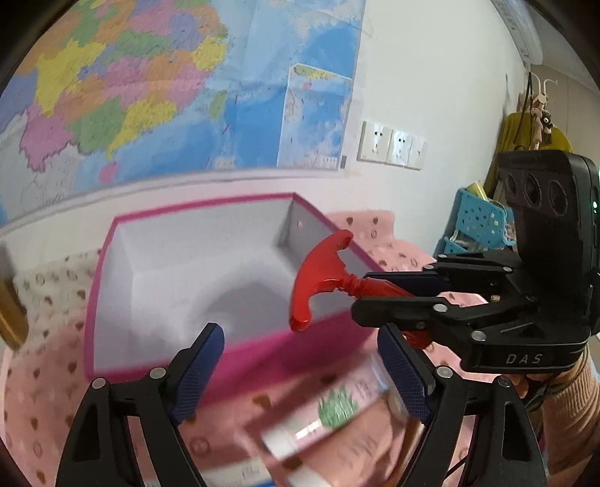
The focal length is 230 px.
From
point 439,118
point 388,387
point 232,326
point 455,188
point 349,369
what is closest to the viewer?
point 388,387

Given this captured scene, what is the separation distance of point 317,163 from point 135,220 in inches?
12.55

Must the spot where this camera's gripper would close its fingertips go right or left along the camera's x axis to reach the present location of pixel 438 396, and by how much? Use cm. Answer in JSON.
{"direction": "right", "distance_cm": 4.7}

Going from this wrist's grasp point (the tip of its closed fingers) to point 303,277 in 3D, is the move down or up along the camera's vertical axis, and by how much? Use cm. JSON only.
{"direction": "up", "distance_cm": 2.7}

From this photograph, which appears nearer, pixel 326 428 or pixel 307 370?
pixel 326 428

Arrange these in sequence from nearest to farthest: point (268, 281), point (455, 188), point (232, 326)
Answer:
point (232, 326) → point (268, 281) → point (455, 188)

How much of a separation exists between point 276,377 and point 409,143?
560 millimetres

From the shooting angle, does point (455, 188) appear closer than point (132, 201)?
No

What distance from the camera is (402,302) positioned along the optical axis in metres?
0.11

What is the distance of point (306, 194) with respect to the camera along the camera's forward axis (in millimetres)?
424

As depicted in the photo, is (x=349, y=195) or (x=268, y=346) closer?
(x=268, y=346)

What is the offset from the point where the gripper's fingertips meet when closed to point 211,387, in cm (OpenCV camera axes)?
(-7.3, 6.7, 2.9)

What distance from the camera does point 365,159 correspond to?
0.44 m

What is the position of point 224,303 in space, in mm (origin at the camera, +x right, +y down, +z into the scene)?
(-104, 54, 299)

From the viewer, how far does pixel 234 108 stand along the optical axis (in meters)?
0.27

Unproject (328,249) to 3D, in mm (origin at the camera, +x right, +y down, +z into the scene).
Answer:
(17, -9, 146)

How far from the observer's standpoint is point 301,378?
9.19 inches

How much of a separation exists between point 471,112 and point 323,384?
0.93m

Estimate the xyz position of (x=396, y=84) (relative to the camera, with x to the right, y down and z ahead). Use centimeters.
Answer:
(20.4, -38.4, 35.5)

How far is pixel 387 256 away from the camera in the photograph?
0.47 m

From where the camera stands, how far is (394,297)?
12.2cm

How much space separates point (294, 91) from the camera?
0.29 m

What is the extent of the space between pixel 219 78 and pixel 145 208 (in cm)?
22.1

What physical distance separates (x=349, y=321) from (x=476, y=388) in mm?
143

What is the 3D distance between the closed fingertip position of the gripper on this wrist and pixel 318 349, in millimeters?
89

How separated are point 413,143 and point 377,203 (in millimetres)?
190

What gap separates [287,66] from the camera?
26.1 cm
